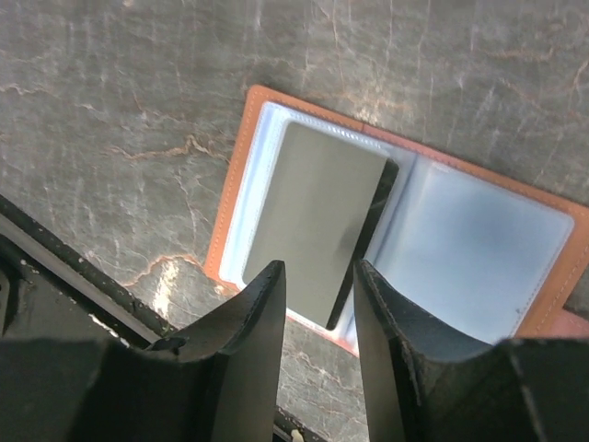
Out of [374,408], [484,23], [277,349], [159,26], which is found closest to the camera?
[374,408]

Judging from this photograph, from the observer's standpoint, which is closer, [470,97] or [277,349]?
[277,349]

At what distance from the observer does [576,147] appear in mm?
139

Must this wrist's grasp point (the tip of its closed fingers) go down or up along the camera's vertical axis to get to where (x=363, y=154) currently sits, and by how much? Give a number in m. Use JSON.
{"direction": "up", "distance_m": 0.046}

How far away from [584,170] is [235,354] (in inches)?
5.66

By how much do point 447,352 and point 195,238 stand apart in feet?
0.597

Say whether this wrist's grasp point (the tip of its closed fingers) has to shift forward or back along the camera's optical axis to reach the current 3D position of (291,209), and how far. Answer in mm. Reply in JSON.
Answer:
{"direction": "forward", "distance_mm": 36}

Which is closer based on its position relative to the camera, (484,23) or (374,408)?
(374,408)

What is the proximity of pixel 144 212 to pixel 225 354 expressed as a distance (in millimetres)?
195

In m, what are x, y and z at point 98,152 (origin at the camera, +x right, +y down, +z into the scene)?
(-0.118, -0.041, 0.248)

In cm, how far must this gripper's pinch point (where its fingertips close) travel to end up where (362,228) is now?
3.3

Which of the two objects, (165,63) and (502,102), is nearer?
(502,102)

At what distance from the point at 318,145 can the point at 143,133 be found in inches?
4.43

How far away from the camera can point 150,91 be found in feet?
0.727

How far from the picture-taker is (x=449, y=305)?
16.0 cm

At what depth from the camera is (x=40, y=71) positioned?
25.7 centimetres

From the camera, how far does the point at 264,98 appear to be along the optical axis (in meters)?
0.186

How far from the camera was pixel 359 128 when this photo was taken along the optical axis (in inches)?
6.79

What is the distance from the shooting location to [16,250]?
308mm

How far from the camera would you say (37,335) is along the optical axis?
0.310 m

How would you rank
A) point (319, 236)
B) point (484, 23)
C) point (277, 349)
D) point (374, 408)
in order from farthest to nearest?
point (319, 236) → point (484, 23) → point (277, 349) → point (374, 408)

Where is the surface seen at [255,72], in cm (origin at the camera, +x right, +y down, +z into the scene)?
(-1.8, -7.1, 19.1)

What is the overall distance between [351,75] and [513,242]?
0.096 m

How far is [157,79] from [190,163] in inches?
1.89

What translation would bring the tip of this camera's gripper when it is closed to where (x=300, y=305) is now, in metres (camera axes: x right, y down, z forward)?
(-0.007, 0.023, 0.043)

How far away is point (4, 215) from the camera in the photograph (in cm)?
30.8

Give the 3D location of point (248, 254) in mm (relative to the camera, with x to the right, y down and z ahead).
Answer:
(-22, 17, 201)
